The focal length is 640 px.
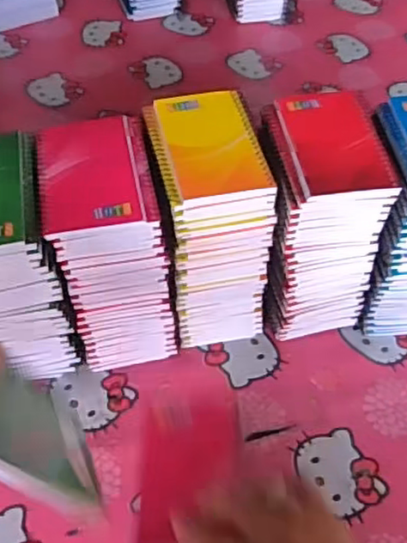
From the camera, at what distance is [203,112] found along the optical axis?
1.895 feet

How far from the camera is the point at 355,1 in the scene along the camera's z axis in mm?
1130

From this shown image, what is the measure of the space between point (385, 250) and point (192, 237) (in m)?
0.190

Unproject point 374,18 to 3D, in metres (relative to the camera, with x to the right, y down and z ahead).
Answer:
(0.310, -0.458, 1.116)

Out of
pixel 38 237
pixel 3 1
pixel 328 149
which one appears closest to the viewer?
pixel 38 237

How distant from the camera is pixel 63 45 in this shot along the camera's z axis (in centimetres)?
104.8

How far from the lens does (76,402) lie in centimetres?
67.5

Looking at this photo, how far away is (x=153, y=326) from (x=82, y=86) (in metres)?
0.498

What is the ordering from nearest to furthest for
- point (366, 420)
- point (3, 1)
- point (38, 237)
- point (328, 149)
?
point (38, 237), point (328, 149), point (366, 420), point (3, 1)

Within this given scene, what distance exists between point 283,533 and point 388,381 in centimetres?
31.7

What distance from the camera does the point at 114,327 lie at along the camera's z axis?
25.12 inches

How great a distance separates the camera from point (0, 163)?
548 mm

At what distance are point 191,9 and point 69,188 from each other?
0.733 meters

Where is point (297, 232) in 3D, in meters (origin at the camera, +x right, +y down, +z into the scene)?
(0.083, -0.035, 0.563)

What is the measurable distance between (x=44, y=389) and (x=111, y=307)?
13.5 cm

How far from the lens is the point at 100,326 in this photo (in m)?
0.632

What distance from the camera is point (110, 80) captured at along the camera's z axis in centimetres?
99.1

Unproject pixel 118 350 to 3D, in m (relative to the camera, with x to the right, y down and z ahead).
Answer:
(-0.087, 0.080, 0.665)

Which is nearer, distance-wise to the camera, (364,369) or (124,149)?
(124,149)

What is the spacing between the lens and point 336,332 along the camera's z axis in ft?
2.373

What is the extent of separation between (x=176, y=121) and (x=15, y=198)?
0.157 metres

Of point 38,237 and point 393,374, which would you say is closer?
point 38,237

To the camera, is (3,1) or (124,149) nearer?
(124,149)
